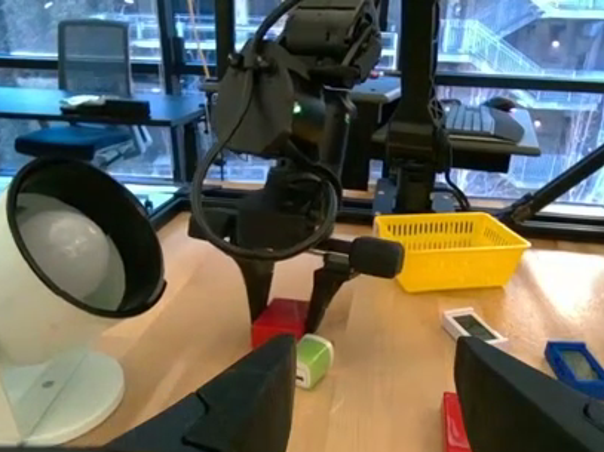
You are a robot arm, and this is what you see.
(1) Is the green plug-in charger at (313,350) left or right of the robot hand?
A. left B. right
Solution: A
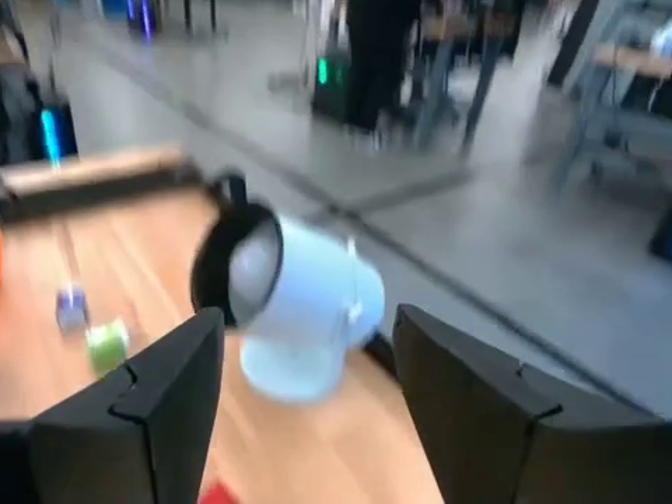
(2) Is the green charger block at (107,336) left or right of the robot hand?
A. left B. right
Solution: A
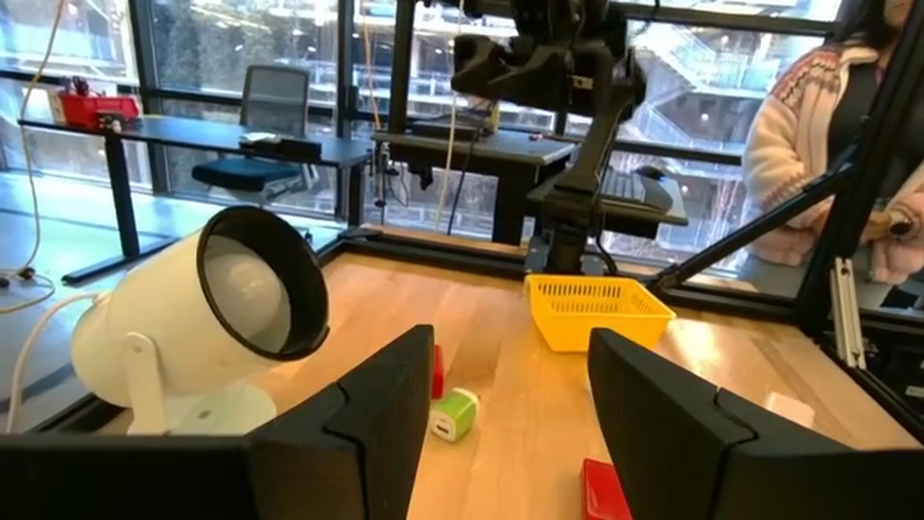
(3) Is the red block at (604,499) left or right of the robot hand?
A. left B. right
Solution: B
